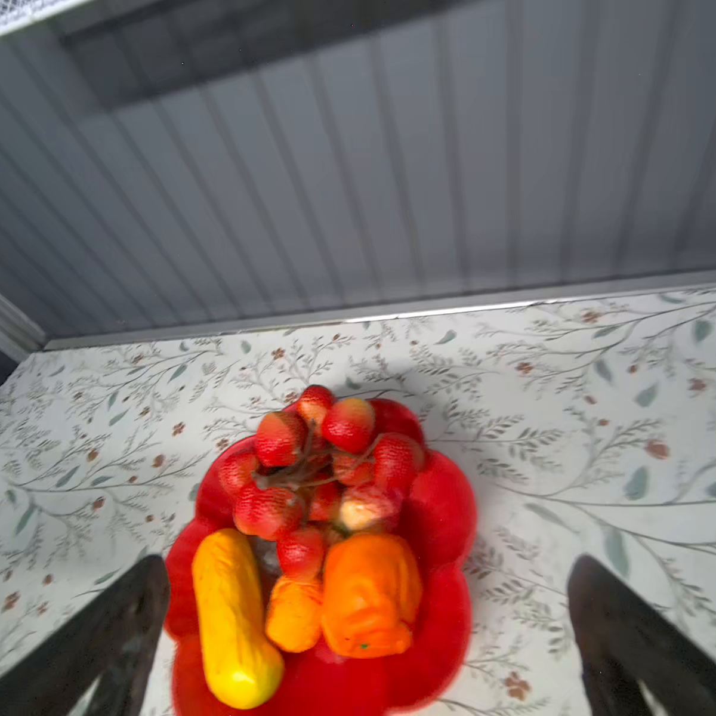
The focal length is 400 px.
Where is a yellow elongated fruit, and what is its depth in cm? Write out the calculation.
Position in the image: (241, 657)
Opposite edges: (200, 629), (262, 611)
Size in pixels = sqrt((262 - 200)**2 + (629 - 611)**2) = 65 px
Actual size ~ 4.4 cm
Distance from the camera = focal length * actual size / size in pixels = 400 * 4.4 / 65 = 27.1 cm
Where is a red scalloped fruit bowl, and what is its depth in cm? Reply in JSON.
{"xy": [332, 684], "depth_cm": 28.5}
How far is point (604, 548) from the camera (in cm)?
29.6
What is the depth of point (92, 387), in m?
0.581
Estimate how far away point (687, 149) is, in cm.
36.2
